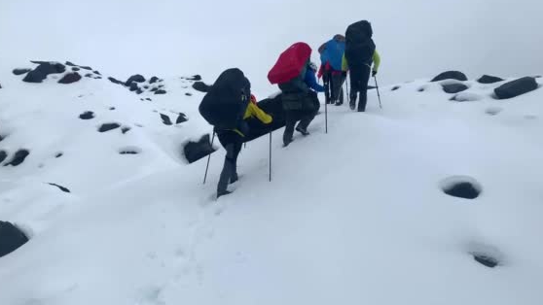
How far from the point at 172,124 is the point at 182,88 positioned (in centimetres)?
1597

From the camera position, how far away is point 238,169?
8.98 metres

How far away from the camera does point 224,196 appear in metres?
7.54

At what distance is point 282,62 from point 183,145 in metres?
14.8

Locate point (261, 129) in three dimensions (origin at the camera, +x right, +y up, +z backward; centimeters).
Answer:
(-25, 56, -875)

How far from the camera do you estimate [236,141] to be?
7.51 m

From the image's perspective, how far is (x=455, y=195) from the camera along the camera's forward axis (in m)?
5.90

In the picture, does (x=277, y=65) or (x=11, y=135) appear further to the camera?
(x=11, y=135)

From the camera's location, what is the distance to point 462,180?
19.7ft

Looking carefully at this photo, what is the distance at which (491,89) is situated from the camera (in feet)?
37.4

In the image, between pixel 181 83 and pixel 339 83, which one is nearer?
pixel 339 83

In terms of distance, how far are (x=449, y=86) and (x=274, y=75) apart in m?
7.50

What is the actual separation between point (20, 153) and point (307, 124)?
57.1 feet

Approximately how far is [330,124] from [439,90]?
536cm

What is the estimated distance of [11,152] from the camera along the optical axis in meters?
19.1

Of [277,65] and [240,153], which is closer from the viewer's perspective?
[277,65]

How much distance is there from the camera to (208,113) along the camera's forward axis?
271 inches

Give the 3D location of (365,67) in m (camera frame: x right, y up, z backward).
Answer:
(2.57, 2.33, -9.83)

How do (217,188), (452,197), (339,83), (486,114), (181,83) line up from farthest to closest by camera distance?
(181,83) → (339,83) → (486,114) → (217,188) → (452,197)

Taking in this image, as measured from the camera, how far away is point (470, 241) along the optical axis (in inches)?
188

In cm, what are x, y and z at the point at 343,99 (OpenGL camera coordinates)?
(271, 199, -1342)

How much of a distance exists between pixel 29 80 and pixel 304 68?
28.4 m

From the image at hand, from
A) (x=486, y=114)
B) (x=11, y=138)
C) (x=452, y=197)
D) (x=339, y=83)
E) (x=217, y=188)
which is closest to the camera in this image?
(x=452, y=197)
